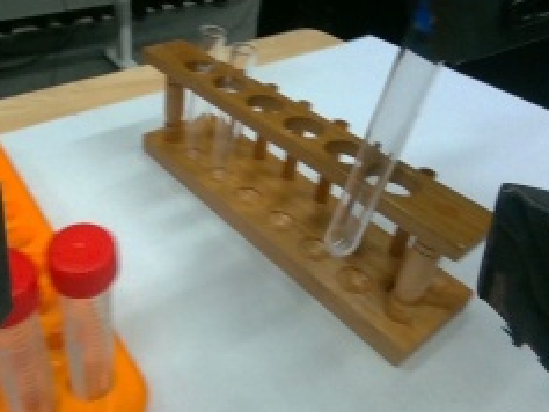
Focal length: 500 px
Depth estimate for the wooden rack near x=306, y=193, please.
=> 35.0cm
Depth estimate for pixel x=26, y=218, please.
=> 24.4cm
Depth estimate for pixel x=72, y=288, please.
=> 13.5cm
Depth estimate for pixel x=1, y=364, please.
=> 13.8cm
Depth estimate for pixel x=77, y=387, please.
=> 17.3cm
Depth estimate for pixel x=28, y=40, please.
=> 196.6cm
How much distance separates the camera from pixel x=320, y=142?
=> 26.9cm
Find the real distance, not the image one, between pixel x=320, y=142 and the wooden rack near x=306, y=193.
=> 8.5cm
